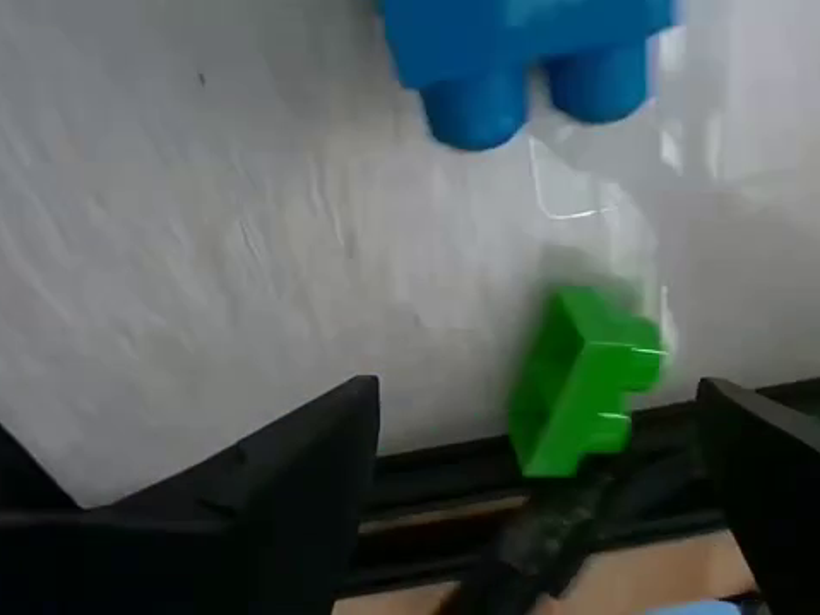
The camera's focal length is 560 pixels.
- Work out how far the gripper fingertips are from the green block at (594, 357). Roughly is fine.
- 7 centimetres.
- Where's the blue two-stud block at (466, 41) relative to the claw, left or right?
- Left.
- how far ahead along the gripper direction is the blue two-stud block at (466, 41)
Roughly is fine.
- 4 centimetres.
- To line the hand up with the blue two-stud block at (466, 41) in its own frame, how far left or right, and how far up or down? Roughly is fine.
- 2 centimetres to the left and 7 centimetres up.
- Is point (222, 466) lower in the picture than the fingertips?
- Yes.
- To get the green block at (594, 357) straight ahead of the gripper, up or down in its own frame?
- Down.
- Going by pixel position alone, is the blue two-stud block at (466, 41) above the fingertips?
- Yes.
